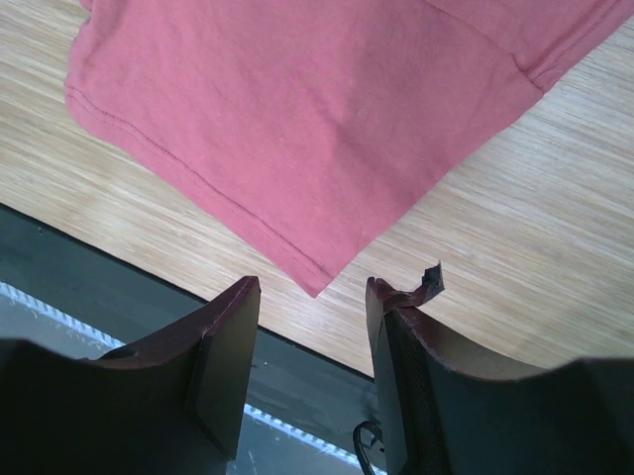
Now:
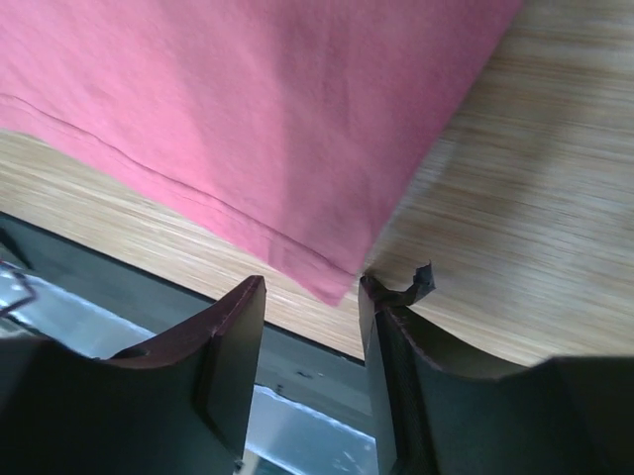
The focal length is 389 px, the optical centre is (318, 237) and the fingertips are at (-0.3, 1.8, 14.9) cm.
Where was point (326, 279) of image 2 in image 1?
[316, 279]
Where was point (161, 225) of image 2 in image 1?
[190, 230]
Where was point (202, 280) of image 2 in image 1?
[198, 278]
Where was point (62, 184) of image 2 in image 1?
[105, 186]
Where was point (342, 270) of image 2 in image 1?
[328, 272]
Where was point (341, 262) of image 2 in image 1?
[330, 266]
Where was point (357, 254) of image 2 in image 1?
[343, 262]
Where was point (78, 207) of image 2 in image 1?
[105, 205]
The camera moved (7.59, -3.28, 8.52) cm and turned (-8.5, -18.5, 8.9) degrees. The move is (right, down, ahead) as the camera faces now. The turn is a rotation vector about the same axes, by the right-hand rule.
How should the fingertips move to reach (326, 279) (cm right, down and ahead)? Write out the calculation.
In image 1: (316, 279)
Lens distortion: small
With the camera's turn undone = (316, 279) rotated by (8.5, 18.5, -8.9) degrees = (448, 211)
Disparity in x = 448 − 326 = 122 px
Pixels from centre = 448 − 318 = 130 px
Depth = (focal length × move right − pixels from centre × move ahead) / disparity = (389 × 7.59 − 130 × 8.52) / 122 = (2952.51 − 1107.6) / 122 = 1844.91 / 122 = 15.1 cm
Right of the camera = (x − centre x) × depth / focal length = (326 − 318) × 15.1 / 389 = 0.3 cm
Down from the camera = (y − centre y) × depth / focal length = (279 − 237) × 15.1 / 389 = 1.6 cm
From the fingertips = (right, down, depth) − fingertips = (0.3, 1.6, 15.1) − (-0.3, 1.8, 14.9) = (0.6, -0.2, 0.2) cm
Would the fingertips close on that exact spot? yes
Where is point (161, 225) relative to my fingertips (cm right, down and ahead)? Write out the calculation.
In image 1: (190, 230)
Lens distortion: small
With the camera's turn undone = (190, 230) rotated by (8.5, 18.5, -8.9) degrees = (315, 183)
Disparity in x = 315 − 161 = 154 px
Pixels from centre = 315 − 318 = -3 px
Depth = (focal length × move right − pixels from centre × move ahead) / disparity = (389 × 7.59 − (-3) × 8.52) / 154 = (2952.51 − (-25.56)) / 154 = 2978.07 / 154 = 19.3 cm
Right of the camera = (x − centre x) × depth / focal length = (161 − 318) × 19.3 / 389 = -7.8 cm
Down from the camera = (y − centre y) × depth / focal length = (225 − 237) × 19.3 / 389 = -0.6 cm
From the fingertips = (right, down, depth) − fingertips = (-7.8, -0.6, 19.3) − (-0.3, 1.8, 14.9) = (-7.5, -2.4, 4.4) cm
Would the fingertips close on that exact spot? no
